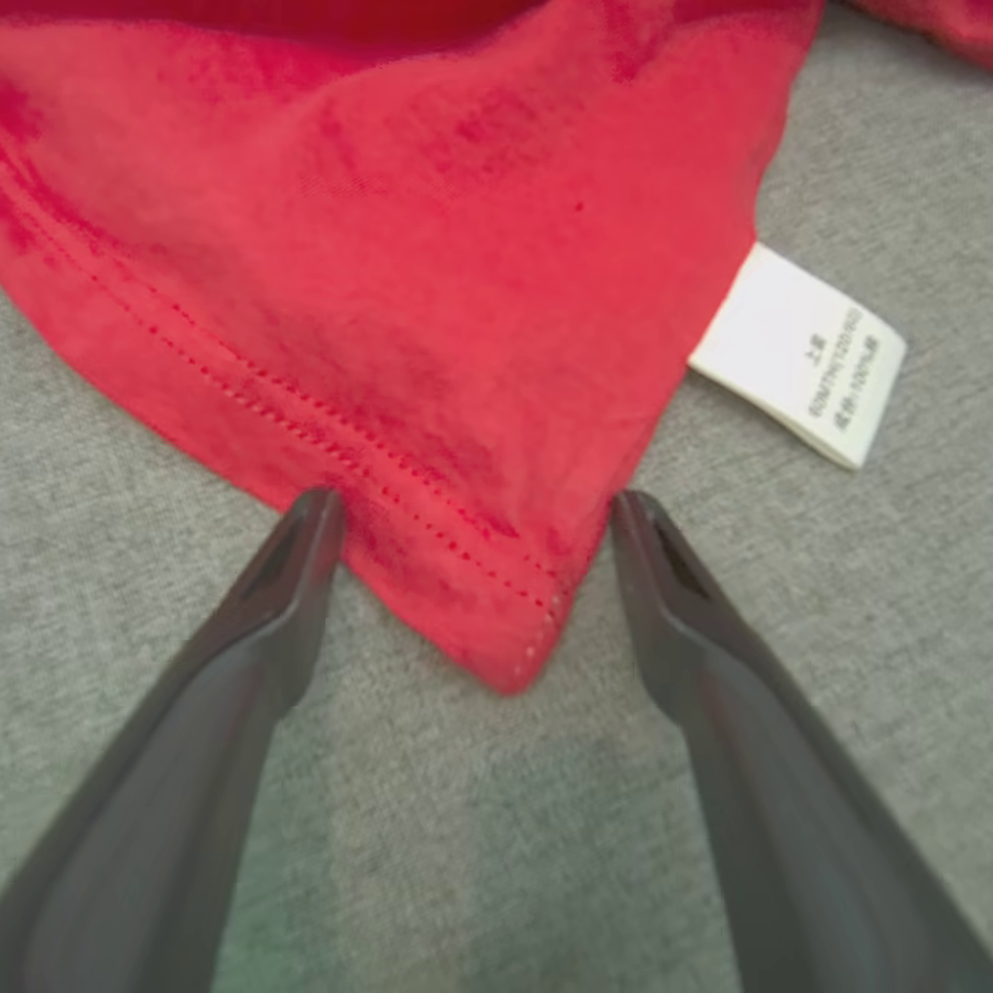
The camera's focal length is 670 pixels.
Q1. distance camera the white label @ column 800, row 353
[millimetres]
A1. ~105 mm

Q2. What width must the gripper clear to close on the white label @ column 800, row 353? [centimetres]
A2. ~3.1 cm

